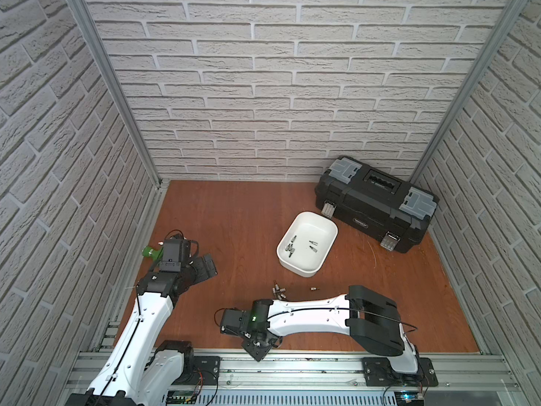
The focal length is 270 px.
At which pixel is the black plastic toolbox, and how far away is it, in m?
(351, 191), 0.961 m
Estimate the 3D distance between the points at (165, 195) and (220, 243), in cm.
36.3
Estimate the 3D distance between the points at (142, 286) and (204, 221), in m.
0.558
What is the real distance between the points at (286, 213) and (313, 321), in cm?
64.0
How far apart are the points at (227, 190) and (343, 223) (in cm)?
51.7
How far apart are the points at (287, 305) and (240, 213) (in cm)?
61.0
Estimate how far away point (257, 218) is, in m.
1.098
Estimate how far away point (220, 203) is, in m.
1.141
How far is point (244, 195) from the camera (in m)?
1.183
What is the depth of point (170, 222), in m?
1.087
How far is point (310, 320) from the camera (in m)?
0.513
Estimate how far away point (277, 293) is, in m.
0.893
